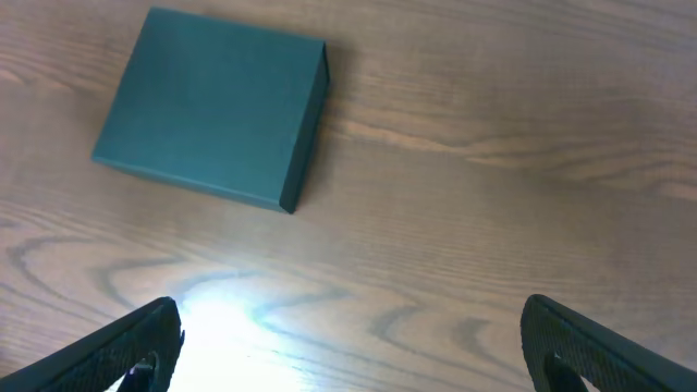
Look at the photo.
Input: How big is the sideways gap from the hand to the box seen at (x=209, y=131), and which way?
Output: Relative to the jaws, the side-to-side position of the box seen at (x=209, y=131) is 13.9 cm to the left.
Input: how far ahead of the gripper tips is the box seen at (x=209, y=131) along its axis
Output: Looking down the gripper's axis, the fingertips are behind the box seen at (x=209, y=131) by 27.9 cm.
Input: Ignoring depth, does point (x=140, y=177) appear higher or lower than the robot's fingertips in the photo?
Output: In the photo, point (x=140, y=177) appears higher than the robot's fingertips.
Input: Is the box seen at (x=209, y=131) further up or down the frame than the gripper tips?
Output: In the frame, the box seen at (x=209, y=131) appears further up.
